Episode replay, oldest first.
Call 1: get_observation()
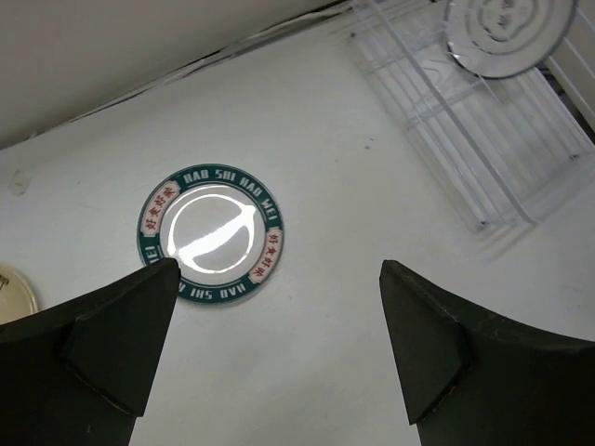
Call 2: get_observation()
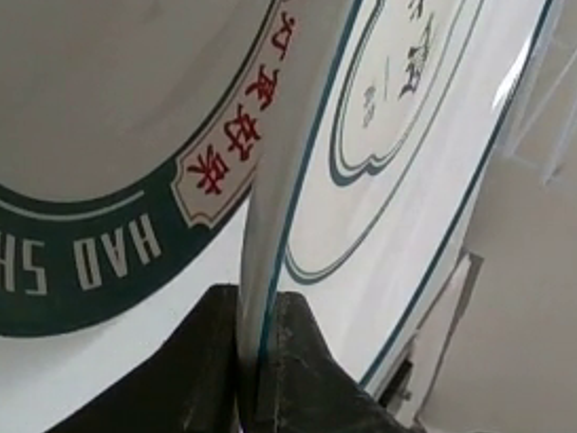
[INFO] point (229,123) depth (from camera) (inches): 9
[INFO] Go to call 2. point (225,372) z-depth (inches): 4
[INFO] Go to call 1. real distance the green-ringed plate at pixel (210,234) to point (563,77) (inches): 28
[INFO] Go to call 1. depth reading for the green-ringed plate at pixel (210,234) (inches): 19
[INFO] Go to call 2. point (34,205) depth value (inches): 7
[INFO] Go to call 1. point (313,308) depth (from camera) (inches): 19
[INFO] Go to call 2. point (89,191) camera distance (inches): 7
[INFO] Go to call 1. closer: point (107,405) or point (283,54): point (107,405)
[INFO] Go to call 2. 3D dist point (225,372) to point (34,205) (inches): 3
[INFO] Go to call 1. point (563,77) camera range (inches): 27
